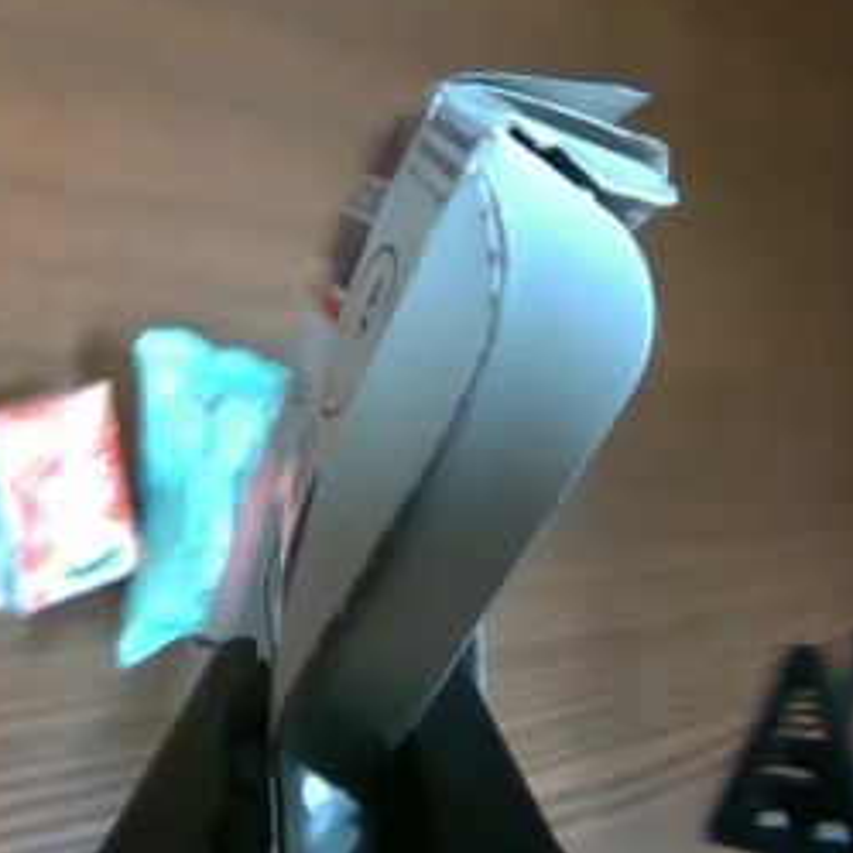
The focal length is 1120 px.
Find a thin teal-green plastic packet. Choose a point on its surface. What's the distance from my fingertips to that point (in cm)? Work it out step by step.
Where the fingertips would meet: at (333, 694), depth ≈ 9.5 cm
Thin teal-green plastic packet: at (214, 388), depth ≈ 45.7 cm
Forward = object depth − fingertip depth = 45.7 − 9.5 = 36.2 cm
Right of the fingertips ≈ -5.3 cm
Down from the fingertips ≈ 0.2 cm
Straight-line distance = √(forward² + right² + down²) = √(36.2² + (-5.3)² + 0.2²) = 36.6 cm
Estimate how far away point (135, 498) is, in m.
0.448
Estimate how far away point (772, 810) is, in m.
0.409
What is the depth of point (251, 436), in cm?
46.0
